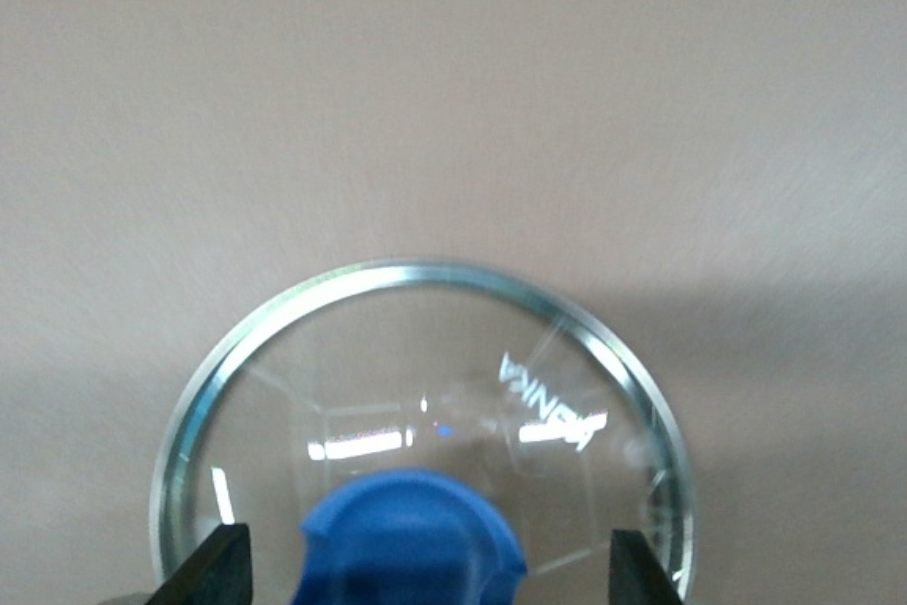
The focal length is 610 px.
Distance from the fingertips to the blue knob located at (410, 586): 19 millimeters.
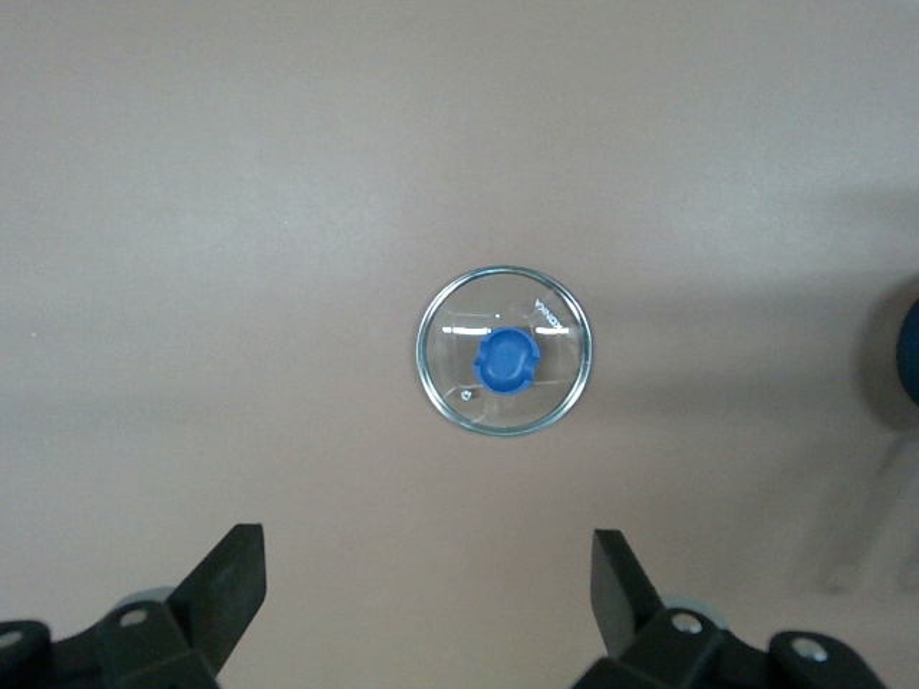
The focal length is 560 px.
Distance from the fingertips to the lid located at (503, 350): 349 millimeters.
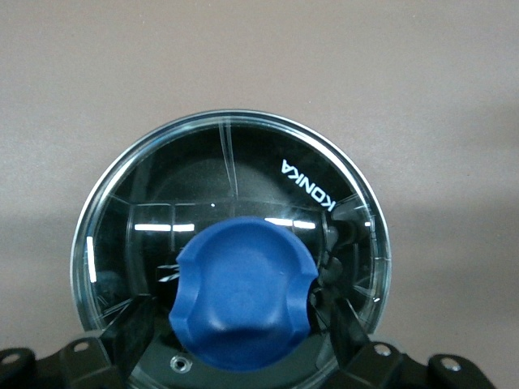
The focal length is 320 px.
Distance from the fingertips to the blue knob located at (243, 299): 45 millimeters.
